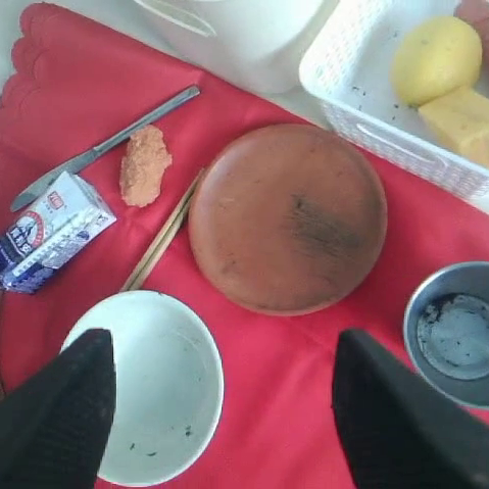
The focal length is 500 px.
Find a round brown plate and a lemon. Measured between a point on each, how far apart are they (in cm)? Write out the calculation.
Round brown plate: pixel (287, 216), depth ≈ 38.5 cm
Lemon: pixel (436, 61), depth ≈ 32.9 cm
Gap in the image plane ≈ 13.3 cm
Depth gap = 38.5 − 32.9 = 5.6 cm
Straight-line distance = √(gap in the image plane² + depth gap²) = √(13.3² + 5.6²) = 14.4 cm
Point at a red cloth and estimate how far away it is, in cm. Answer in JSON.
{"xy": [85, 81], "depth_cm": 47.4}
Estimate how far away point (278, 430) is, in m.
0.359
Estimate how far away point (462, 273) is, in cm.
28.7
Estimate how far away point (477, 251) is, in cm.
34.0
